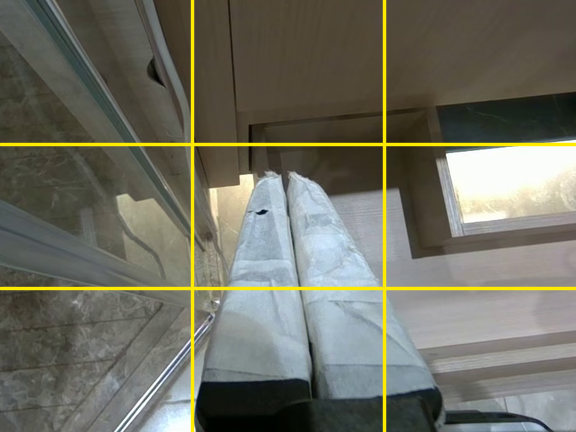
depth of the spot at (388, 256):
0.739 meters
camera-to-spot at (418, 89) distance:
0.546 meters
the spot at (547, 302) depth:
0.753 meters
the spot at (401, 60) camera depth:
0.469 meters
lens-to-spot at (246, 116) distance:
0.572 meters
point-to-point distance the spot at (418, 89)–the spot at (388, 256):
0.291 meters
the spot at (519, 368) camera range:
0.579 meters
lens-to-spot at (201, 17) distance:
0.351 meters
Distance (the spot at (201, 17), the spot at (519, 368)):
0.550 meters
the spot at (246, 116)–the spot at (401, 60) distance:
0.204 meters
